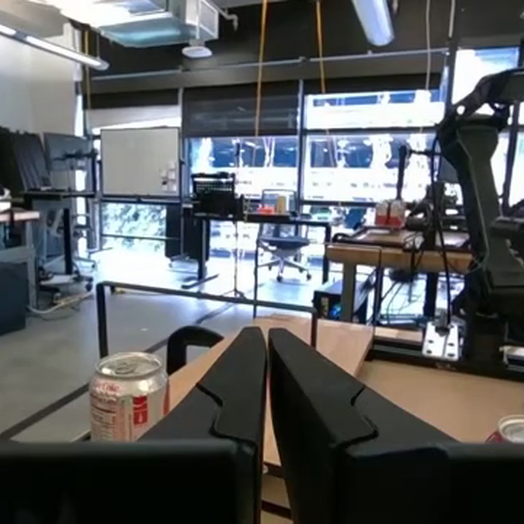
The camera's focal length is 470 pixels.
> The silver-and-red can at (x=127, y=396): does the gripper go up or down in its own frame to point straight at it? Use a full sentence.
In the gripper's own frame, pointing straight at the silver-and-red can at (x=127, y=396) requires the gripper to move down.
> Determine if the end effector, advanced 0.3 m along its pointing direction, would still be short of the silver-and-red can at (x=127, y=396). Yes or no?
no
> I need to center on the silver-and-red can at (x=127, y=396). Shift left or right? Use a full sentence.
Relative to my fingers, the silver-and-red can at (x=127, y=396) is on my left.
